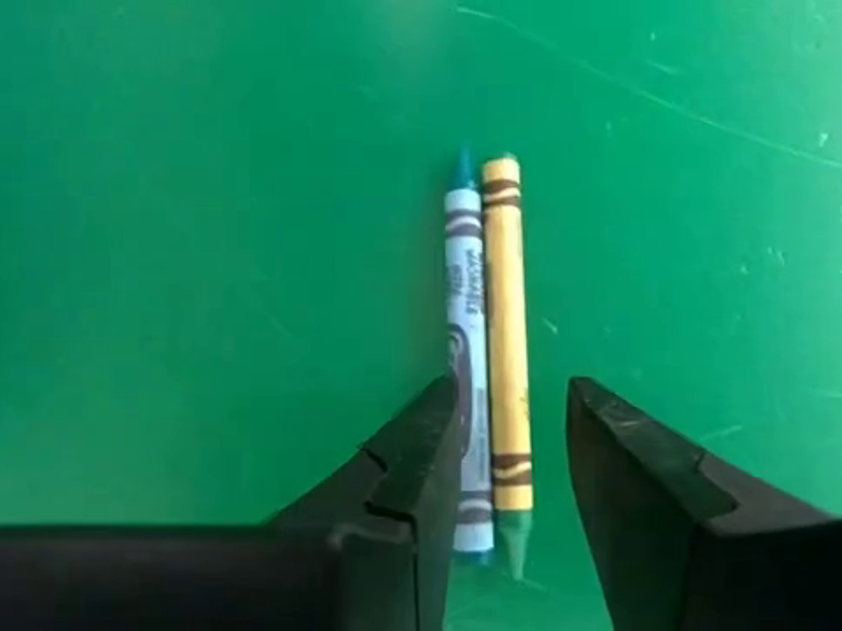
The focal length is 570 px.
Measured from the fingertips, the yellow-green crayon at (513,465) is 15 millimetres away.
